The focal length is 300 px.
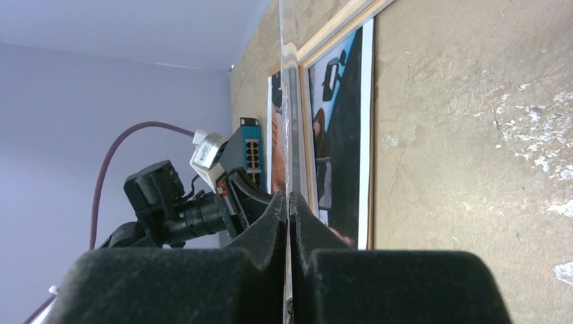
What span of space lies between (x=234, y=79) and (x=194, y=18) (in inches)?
7.82

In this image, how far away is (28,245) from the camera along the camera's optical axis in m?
0.682

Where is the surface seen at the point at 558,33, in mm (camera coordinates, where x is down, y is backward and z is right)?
(-75, -170, 159)

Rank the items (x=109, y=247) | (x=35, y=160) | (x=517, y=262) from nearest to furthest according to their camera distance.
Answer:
(x=517, y=262)
(x=109, y=247)
(x=35, y=160)

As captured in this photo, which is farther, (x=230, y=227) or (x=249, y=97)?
(x=249, y=97)

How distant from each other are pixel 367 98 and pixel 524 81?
146mm

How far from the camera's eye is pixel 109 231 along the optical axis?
2.459 feet

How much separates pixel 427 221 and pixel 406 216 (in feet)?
0.074

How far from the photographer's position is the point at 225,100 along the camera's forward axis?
3.051 ft

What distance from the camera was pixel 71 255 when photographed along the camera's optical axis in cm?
71.0

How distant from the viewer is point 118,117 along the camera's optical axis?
80.0cm

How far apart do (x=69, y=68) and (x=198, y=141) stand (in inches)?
24.41

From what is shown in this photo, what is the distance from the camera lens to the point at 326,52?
1.280ft

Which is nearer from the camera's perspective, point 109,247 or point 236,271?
point 236,271

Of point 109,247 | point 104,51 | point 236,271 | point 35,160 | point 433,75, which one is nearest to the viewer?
point 236,271

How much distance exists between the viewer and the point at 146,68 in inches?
33.49

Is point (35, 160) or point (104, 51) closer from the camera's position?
point (35, 160)

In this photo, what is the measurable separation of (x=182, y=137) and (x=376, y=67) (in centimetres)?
67.8

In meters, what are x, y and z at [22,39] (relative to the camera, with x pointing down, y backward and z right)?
(-0.289, -0.707, -0.621)

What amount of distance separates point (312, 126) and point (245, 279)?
399 mm

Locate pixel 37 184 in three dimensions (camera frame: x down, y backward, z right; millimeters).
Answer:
(54, -707, -590)

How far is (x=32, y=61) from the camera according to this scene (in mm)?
737

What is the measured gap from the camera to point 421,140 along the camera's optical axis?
0.259m
